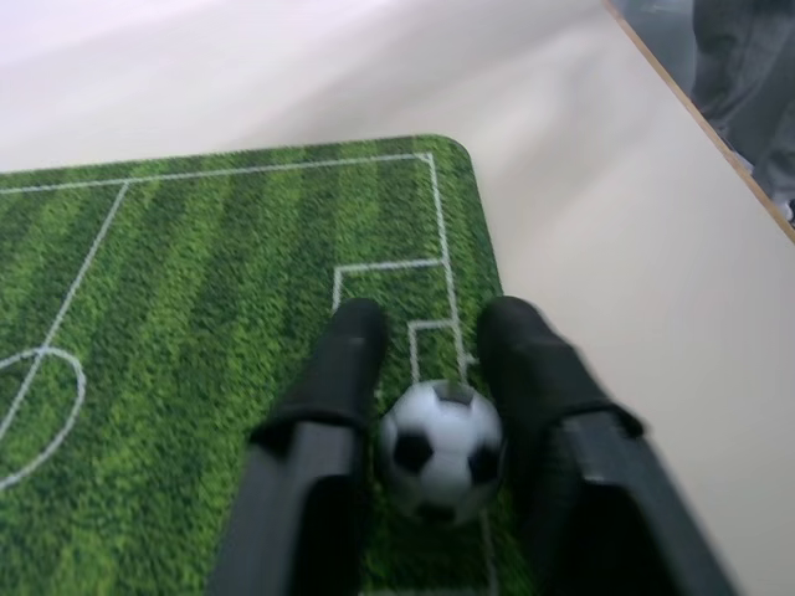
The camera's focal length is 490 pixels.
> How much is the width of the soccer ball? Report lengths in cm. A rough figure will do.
2 cm
